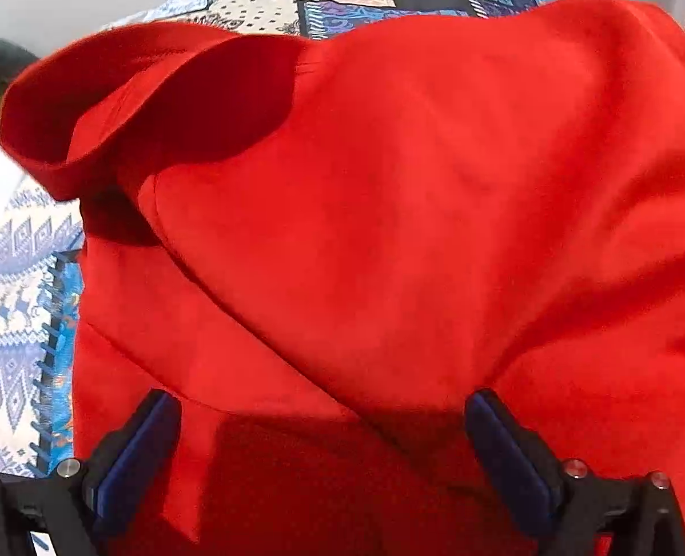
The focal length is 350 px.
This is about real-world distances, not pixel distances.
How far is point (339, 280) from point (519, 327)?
63 millimetres

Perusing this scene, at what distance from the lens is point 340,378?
4.22 inches

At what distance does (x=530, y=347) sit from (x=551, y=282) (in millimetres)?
24

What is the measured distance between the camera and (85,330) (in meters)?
0.114

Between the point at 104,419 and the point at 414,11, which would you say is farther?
the point at 414,11

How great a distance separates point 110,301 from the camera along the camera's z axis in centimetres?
11.9

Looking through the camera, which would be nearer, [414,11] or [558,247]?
[558,247]

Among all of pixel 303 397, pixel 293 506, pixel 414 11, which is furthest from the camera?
pixel 414 11

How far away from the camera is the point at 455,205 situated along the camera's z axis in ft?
0.381

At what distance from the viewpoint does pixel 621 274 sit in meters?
0.098

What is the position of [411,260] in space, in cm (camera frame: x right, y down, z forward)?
(2.3, -0.6, 11.3)

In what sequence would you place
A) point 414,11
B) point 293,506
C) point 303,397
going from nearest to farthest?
point 293,506, point 303,397, point 414,11

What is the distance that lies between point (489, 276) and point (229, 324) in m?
0.092

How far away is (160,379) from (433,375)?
0.095m

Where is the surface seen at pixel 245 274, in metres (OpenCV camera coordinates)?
(-0.032, -0.001, 0.114)

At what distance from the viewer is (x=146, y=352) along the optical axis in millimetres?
114

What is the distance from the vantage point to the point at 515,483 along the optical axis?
6.9 cm

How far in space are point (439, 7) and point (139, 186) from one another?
1.337 ft

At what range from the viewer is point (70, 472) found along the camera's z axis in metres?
0.054

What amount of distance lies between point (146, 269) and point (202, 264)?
0.108 feet

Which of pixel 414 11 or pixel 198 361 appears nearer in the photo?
pixel 198 361

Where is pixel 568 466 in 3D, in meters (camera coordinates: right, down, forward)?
(0.057, 0.045, 0.064)

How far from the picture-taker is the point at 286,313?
4.38 inches
